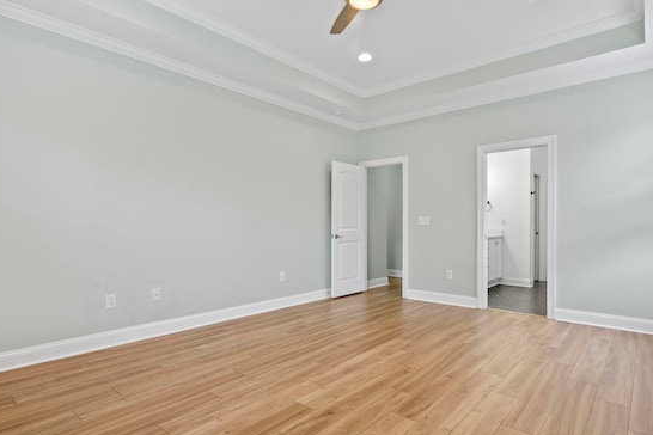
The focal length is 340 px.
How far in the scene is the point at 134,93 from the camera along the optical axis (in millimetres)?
3513

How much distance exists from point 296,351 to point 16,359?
85.7 inches

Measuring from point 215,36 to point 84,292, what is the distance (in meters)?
2.74

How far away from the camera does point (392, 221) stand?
782cm

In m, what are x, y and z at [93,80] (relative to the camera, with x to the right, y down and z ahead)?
(-2.08, -1.23, 3.27)

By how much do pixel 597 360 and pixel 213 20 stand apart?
4.63 m

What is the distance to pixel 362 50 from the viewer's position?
400 cm

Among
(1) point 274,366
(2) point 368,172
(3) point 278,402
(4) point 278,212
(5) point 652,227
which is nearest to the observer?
(3) point 278,402

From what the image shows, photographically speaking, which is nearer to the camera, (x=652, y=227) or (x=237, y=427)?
(x=237, y=427)

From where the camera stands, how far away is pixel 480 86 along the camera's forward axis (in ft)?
13.6

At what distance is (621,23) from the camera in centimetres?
319

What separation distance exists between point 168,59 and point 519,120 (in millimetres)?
4082

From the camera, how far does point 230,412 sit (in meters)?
2.09

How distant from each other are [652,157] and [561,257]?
1.32 m

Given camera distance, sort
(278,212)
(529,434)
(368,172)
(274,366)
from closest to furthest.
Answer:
(529,434), (274,366), (278,212), (368,172)

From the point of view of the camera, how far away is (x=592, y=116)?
3.66m

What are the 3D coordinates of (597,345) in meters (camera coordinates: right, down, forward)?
(2.50, 1.19, 3.00)

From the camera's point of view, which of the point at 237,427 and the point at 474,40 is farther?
the point at 474,40

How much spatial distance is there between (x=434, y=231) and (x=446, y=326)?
164 centimetres

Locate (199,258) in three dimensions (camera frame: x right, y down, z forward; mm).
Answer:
(-1409, 466, 3936)

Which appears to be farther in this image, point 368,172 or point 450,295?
point 368,172

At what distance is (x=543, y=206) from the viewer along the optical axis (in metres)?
6.71

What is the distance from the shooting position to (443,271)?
4865 mm
